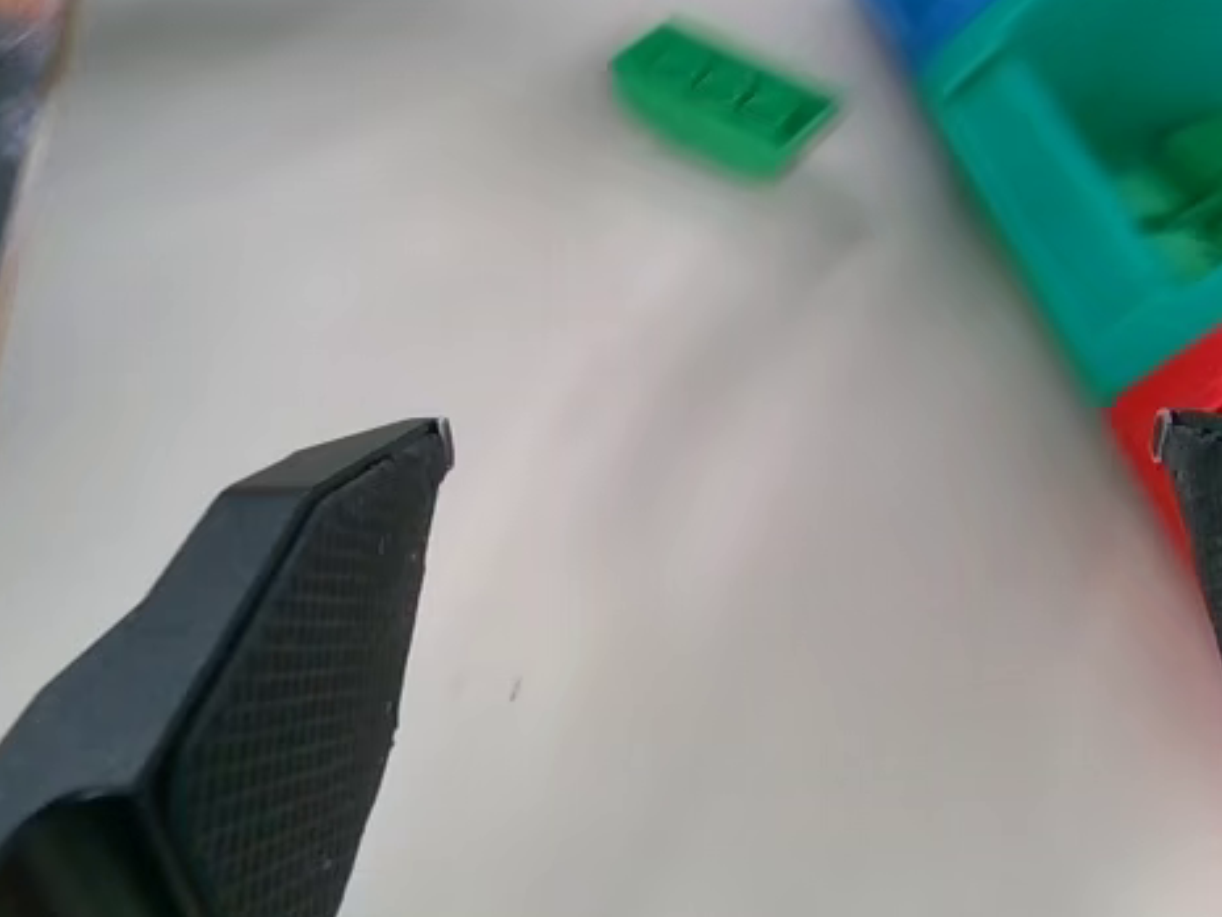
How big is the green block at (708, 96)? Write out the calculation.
Real span ≈ 5.9 cm
Edges: (622, 55), (807, 143)
Span in pixels = √((807 − 622)² + (143 − 55)²) = 205 px
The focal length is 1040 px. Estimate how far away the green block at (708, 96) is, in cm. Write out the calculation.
Distance = focal length × real span ÷ span in pixels = 1040 × 5.9 ÷ 205 = 29.9 cm
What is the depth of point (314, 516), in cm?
7.4
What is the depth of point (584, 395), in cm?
25.9
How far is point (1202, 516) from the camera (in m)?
0.10
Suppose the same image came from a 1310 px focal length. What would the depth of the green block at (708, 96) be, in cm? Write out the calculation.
Distance = focal length × real span ÷ span in pixels = 1310 × 5.9 ÷ 205 = 37.7 cm
